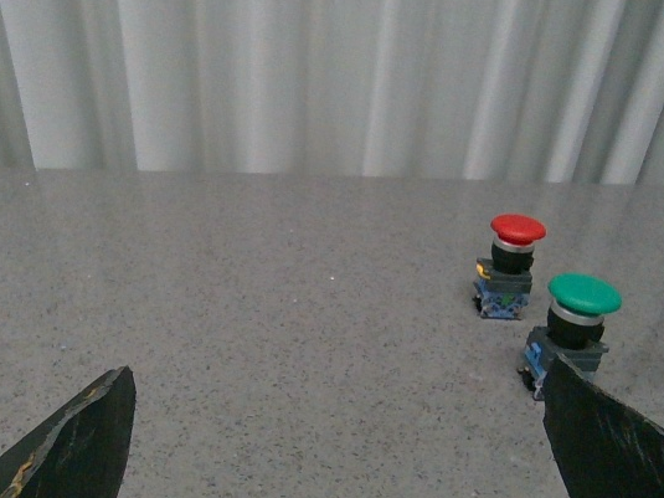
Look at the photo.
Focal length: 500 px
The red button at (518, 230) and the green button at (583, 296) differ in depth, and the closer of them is the green button.
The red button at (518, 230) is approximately 35 mm in width.
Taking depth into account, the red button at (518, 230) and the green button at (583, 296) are 88 mm apart.
